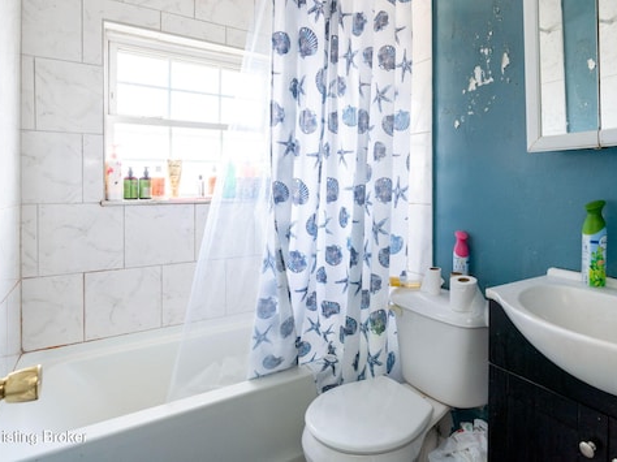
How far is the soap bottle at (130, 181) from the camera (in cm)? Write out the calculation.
Edge pixels: (130, 167), (130, 199)
Actual size ≈ 17.3 cm
Size in the image = 199 - 167 = 32 px
Focal length ≈ 380 px
Distance from the camera = focal length * actual size / size in the image = 380 * 17.3 / 32 = 205.4 cm
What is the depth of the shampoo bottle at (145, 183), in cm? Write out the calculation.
Edge pixels: (145, 167), (145, 199)
Actual size ≈ 18.0 cm
Size in the image = 199 - 167 = 32 px
Distance from the camera = focal length * actual size / size in the image = 380 * 18.0 / 32 = 213.8 cm
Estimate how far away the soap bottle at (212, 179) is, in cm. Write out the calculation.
Edge pixels: (213, 167), (209, 196)
Actual size ≈ 18.8 cm
Size in the image = sqrt((213 - 209)^2 + (196 - 167)^2) = 29 px
Distance from the camera = focal length * actual size / size in the image = 380 * 18.8 / 29 = 246.3 cm
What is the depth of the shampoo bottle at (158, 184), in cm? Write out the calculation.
Edge pixels: (156, 165), (158, 199)
Actual size ≈ 19.4 cm
Size in the image = sqrt((158 - 156)^2 + (199 - 165)^2) = 34 px
Distance from the camera = focal length * actual size / size in the image = 380 * 19.4 / 34 = 216.8 cm
